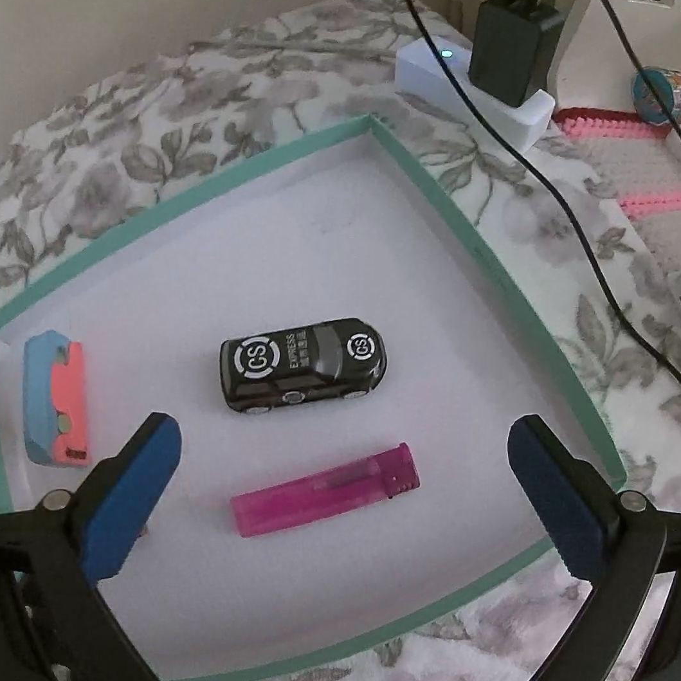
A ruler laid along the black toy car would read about 7 cm.
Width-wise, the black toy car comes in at 3 cm.
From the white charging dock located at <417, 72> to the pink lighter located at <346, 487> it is 26 cm.
